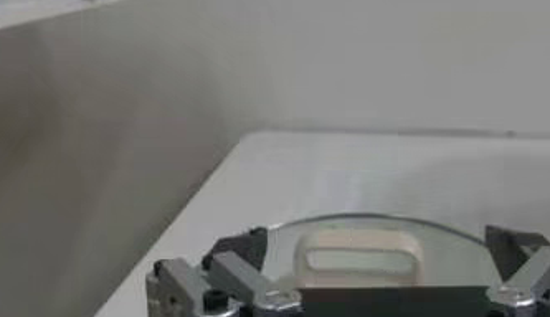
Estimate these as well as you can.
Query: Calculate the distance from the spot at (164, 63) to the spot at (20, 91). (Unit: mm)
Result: It's about 226 mm.
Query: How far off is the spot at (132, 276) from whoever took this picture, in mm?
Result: The spot at (132, 276) sits about 461 mm away.
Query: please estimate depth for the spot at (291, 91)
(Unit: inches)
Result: 28.5 in, roughly.
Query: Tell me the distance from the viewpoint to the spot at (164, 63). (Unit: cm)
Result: Maybe 75.4 cm.
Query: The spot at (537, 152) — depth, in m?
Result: 0.619 m.
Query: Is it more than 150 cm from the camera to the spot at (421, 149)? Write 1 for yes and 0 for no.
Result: 0
